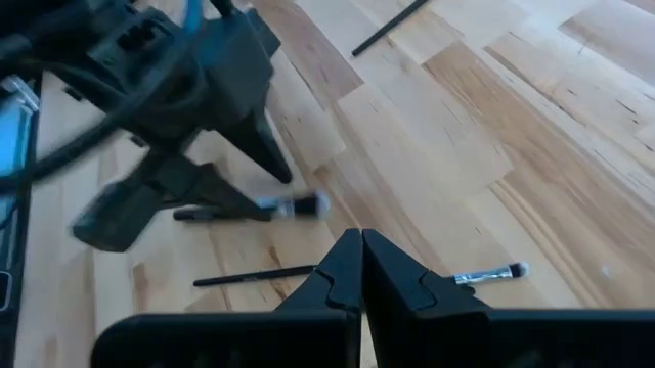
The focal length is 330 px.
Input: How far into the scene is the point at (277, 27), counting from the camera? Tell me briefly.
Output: Roughly 372 millimetres.
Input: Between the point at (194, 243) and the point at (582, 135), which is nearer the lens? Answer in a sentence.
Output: That would be the point at (582, 135).
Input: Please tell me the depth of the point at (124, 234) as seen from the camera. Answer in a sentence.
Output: I'd estimate 171 millimetres.
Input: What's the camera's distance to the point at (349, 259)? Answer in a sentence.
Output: It's about 81 millimetres away.
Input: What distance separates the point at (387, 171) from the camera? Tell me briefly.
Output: Around 245 millimetres.
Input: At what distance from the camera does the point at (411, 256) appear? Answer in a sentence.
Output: That's 213 millimetres.
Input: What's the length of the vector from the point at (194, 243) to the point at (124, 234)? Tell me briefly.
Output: Close to 115 millimetres.
